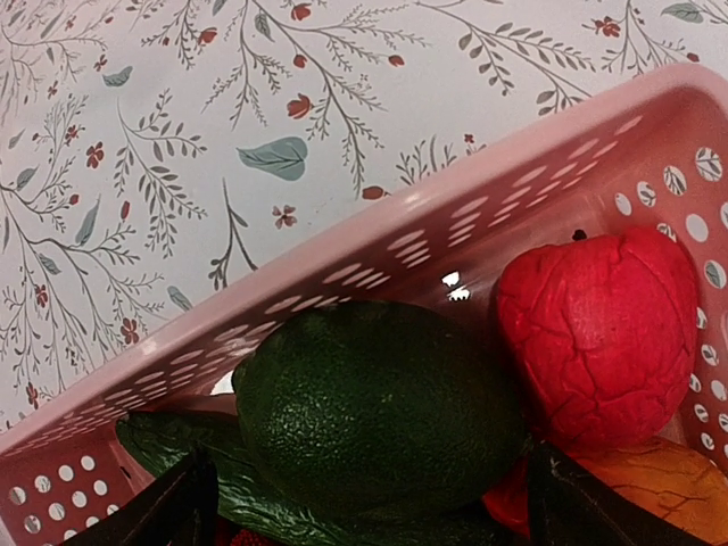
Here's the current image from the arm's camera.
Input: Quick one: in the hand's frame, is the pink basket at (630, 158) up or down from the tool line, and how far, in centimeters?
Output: up 7.7 centimeters
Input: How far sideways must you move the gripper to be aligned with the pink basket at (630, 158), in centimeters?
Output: right 8.1 centimeters
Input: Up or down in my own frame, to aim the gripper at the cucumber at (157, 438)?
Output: down
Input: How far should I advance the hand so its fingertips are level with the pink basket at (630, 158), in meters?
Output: 0.040 meters
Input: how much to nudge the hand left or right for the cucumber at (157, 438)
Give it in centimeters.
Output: left 8.7 centimeters
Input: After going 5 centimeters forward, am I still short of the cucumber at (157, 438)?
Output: no
